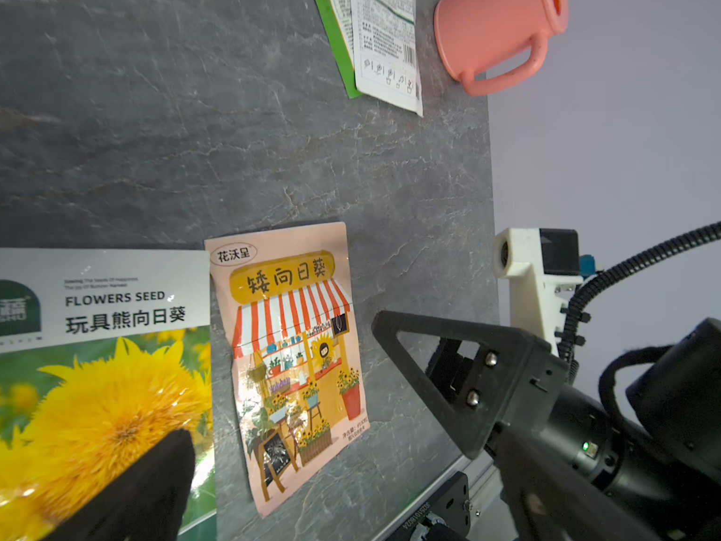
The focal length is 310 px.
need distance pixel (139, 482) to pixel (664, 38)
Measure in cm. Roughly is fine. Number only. 64
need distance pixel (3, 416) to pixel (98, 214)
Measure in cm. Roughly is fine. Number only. 9
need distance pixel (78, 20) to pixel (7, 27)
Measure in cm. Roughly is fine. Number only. 3
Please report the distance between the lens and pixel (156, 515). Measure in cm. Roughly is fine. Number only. 8
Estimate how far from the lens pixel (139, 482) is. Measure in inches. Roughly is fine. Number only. 3
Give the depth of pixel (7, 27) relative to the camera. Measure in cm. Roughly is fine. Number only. 13
